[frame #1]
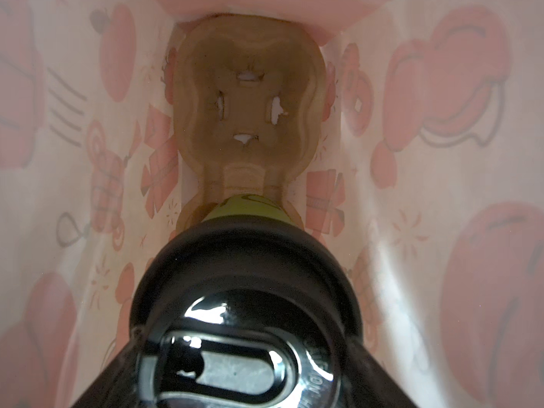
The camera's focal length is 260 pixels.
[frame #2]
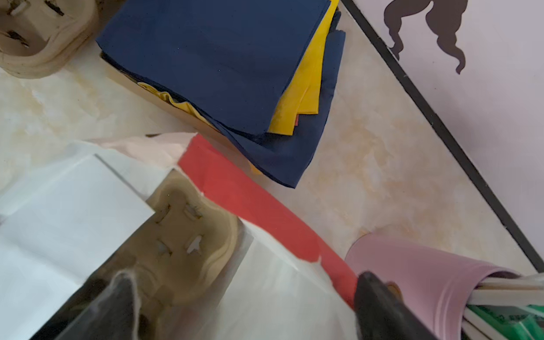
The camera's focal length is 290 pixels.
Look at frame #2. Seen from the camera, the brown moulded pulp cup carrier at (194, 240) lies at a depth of 33.3cm.
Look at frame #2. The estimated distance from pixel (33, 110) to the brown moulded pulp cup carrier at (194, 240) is 21.7cm.
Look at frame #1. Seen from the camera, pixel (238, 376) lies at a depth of 8.2cm.
